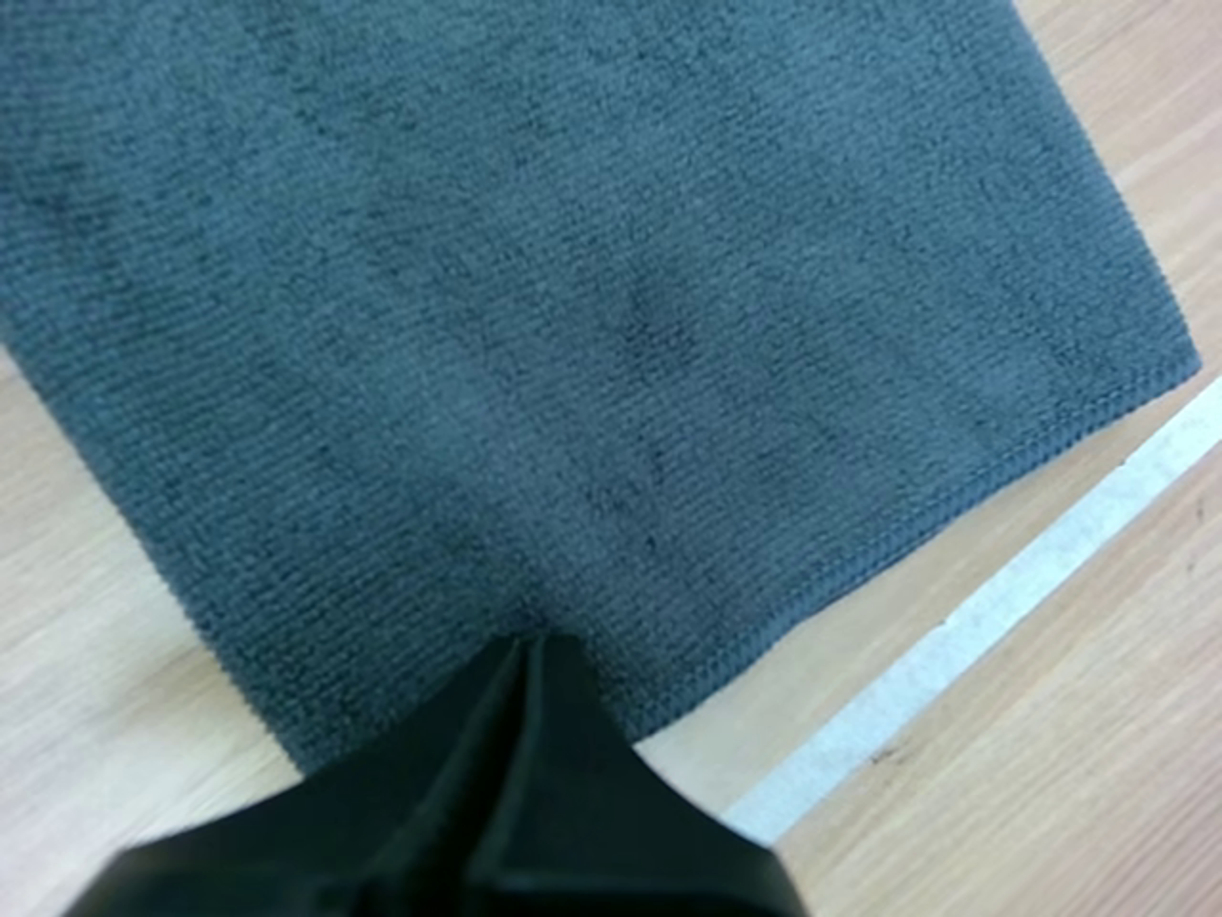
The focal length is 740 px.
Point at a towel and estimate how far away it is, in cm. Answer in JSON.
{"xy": [575, 287], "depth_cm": 12.7}
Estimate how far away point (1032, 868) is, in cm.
16.1
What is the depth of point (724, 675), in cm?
12.8
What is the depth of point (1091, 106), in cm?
17.1
